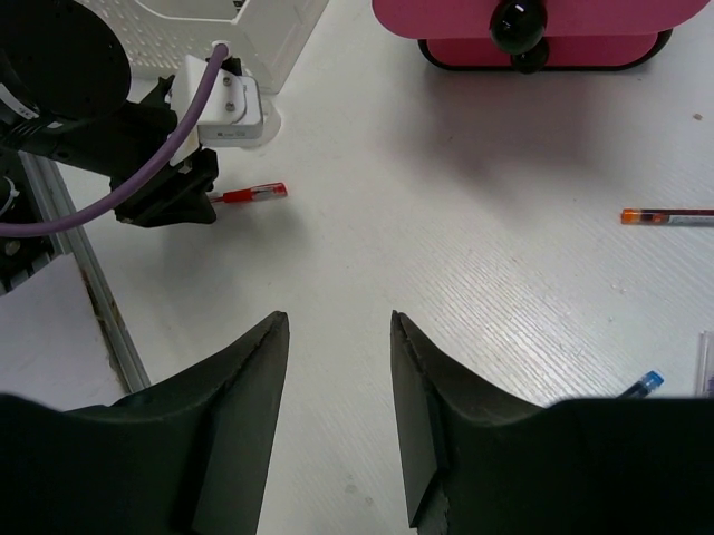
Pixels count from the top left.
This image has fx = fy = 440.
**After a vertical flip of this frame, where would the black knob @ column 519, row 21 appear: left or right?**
right

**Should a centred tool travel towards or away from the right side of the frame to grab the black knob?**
towards

